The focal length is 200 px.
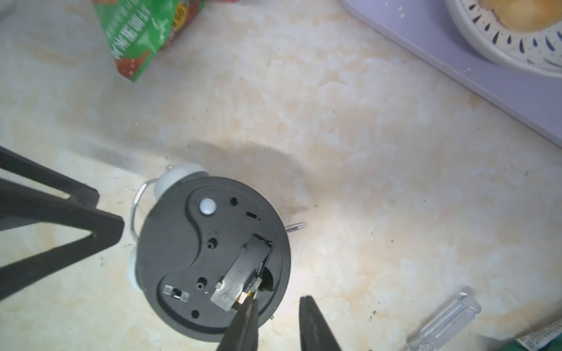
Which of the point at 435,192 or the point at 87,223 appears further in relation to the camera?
the point at 435,192

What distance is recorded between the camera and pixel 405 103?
0.616 feet

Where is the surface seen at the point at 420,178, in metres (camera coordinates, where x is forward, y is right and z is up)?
(0.189, 0.136, 0.007)

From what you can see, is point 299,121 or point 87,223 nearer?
point 87,223

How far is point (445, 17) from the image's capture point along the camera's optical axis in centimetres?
17.9

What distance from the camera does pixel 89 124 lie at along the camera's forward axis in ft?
0.657

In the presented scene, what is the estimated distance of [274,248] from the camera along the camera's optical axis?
14.4 centimetres

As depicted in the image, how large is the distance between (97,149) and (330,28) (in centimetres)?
25.7

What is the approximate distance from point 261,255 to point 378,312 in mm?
138

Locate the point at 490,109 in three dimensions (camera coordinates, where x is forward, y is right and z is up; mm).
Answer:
(184, 198, 68)

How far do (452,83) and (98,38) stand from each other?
1.142ft

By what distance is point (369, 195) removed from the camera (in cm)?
19.1

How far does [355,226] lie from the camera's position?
192mm

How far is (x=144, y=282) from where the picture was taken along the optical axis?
14.6 centimetres

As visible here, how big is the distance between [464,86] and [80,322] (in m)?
0.440

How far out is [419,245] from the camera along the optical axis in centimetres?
19.0

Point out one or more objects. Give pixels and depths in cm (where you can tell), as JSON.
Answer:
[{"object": "grey-black cover", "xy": [243, 267], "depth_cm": 14.4}, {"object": "battery", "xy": [247, 295]}]
